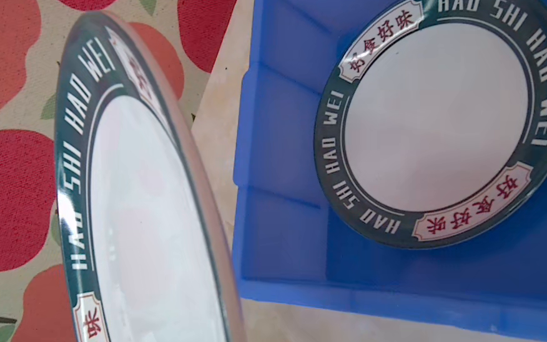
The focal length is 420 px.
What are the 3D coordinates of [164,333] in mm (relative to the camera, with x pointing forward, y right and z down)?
(149, -40, 56)

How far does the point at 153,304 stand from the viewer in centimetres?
15.5

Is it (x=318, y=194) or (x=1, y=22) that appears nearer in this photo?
(x=318, y=194)

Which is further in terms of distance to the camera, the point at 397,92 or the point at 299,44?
the point at 299,44

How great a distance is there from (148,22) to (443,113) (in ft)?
1.37

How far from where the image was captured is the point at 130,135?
0.467ft

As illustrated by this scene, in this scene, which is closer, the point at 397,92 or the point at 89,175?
the point at 89,175

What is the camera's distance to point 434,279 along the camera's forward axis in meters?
0.29

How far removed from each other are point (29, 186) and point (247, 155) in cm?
37.2

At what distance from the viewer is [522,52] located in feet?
0.89

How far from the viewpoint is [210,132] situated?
541 mm

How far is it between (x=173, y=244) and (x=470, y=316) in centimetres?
13.2

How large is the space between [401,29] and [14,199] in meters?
0.50

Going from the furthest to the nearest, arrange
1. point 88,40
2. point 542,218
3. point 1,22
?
point 1,22 > point 542,218 > point 88,40

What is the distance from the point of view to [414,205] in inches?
11.88

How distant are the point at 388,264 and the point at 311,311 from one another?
3.37 inches

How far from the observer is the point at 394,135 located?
328 mm

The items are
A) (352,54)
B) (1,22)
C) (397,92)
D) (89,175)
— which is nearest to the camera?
(89,175)

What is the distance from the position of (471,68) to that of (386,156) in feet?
0.26

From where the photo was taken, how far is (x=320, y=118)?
0.37 meters

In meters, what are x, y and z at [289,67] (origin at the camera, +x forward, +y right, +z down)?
(0.351, 0.012, -0.079)

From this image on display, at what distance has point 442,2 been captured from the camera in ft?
1.02

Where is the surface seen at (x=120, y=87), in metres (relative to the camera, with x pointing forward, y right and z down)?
(0.133, -0.049, -0.025)
